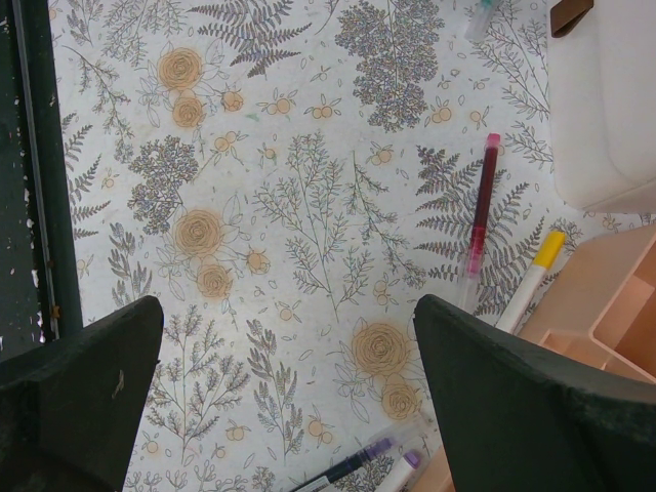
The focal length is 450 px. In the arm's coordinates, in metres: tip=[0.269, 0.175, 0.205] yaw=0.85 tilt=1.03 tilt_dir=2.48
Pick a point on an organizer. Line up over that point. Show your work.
Organizer: at (641, 308)
Where the gripper would land: (315, 312)
Error right in the picture ~ 0.242 m
Error up in the picture ~ 0.002 m
Picture right, in the arm's axes = (cos(yaw), sin(yaw)) = (cos(0.85), sin(0.85)) = (0.660, 0.751)
Picture up, in the arm's axes = (-sin(yaw), cos(yaw)) = (-0.751, 0.660)
Move = error right * picture right + error up * picture up = 0.242 * (0.660, 0.751) + 0.002 * (-0.751, 0.660) = (0.158, 0.183) m
Goal = tip + move = (0.269, 0.175) + (0.158, 0.183) = (0.427, 0.358) m
Length of the move = sqrt(0.158**2 + 0.183**2) = 0.242 m
Lined up already (within 0.02 m)? 0.242 >= 0.02, so no
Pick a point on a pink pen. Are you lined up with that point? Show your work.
Pink pen: at (479, 205)
Where the gripper would land: (315, 312)
Error right in the picture ~ 0.128 m
Error up in the picture ~ 0.082 m
Picture right, in the arm's axes = (cos(yaw), sin(yaw)) = (cos(0.85), sin(0.85)) = (0.660, 0.751)
Picture up, in the arm's axes = (-sin(yaw), cos(yaw)) = (-0.751, 0.660)
Move = error right * picture right + error up * picture up = 0.128 * (0.660, 0.751) + 0.082 * (-0.751, 0.660) = (0.023, 0.150) m
Goal = tip + move = (0.269, 0.175) + (0.023, 0.150) = (0.292, 0.325) m
Length of the move = sqrt(0.023**2 + 0.150**2) = 0.152 m
Lined up (within 0.02 m)? 0.152 >= 0.02, so no
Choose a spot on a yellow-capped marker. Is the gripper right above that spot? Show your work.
Yellow-capped marker: at (533, 277)
Where the gripper would land: (315, 312)
Error right in the picture ~ 0.163 m
Error up in the picture ~ 0.025 m
Picture right, in the arm's axes = (cos(yaw), sin(yaw)) = (cos(0.85), sin(0.85)) = (0.660, 0.751)
Picture up, in the arm's axes = (-sin(yaw), cos(yaw)) = (-0.751, 0.660)
Move = error right * picture right + error up * picture up = 0.163 * (0.660, 0.751) + 0.025 * (-0.751, 0.660) = (0.089, 0.139) m
Goal = tip + move = (0.269, 0.175) + (0.089, 0.139) = (0.358, 0.314) m
Length of the move = sqrt(0.089**2 + 0.139**2) = 0.165 m
Lined up (within 0.02 m)? 0.165 >= 0.02, so no
